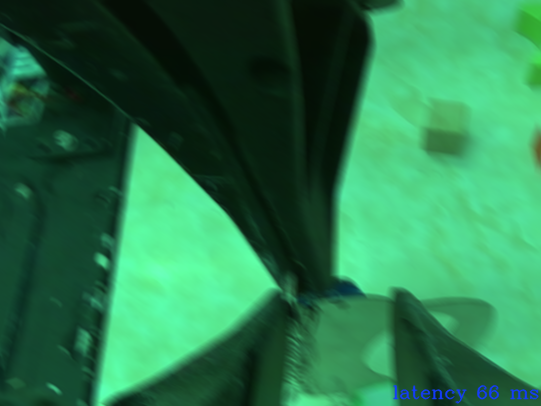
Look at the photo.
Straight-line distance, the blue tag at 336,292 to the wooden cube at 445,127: 0.27 meters.
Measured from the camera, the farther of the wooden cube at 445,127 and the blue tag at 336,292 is the wooden cube.
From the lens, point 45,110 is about 0.50 meters away.
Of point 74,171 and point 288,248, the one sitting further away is point 74,171.
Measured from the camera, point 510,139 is 0.40 meters away.
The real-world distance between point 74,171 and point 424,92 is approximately 0.31 meters.
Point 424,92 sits 0.44 meters from the camera.
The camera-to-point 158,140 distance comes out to 0.11 meters.
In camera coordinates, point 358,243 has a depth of 0.38 meters.
